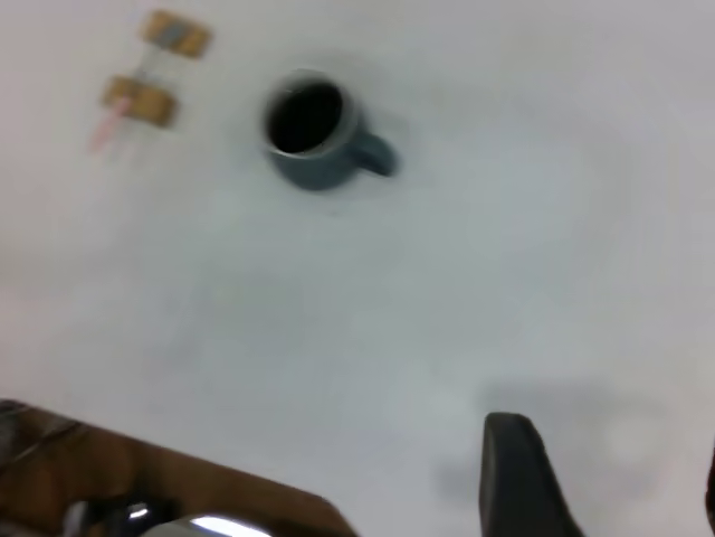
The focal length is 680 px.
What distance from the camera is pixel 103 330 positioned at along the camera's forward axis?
0.56m

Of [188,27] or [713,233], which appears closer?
[713,233]

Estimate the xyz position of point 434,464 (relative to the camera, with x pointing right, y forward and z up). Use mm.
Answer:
(58, 477, -133)

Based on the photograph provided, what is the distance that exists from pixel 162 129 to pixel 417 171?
0.744 ft

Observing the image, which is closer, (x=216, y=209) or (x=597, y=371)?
(x=597, y=371)

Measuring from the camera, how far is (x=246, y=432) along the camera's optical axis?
51.0 cm

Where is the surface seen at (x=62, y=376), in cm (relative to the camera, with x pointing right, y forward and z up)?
(-23.5, 55.7, -8.3)

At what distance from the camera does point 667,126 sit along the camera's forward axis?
504mm

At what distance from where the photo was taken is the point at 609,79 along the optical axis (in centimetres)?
51.9

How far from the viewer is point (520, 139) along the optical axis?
1.706 ft

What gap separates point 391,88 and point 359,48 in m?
0.05

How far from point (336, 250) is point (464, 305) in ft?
0.35

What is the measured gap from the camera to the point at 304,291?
0.53 m

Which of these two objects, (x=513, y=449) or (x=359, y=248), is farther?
(x=359, y=248)

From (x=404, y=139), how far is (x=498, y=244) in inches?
4.41

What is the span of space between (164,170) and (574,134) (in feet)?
1.09

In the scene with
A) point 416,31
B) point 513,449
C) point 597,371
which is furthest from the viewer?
point 416,31

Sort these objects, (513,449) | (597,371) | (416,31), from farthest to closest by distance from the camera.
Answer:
(416,31), (597,371), (513,449)

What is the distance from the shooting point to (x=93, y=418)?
0.54m

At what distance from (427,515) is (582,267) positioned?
0.21m

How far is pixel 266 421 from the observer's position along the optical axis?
1.669ft

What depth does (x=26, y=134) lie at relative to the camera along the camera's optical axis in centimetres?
60.8

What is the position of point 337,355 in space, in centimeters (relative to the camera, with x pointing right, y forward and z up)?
(-1.0, 51.0, -6.1)
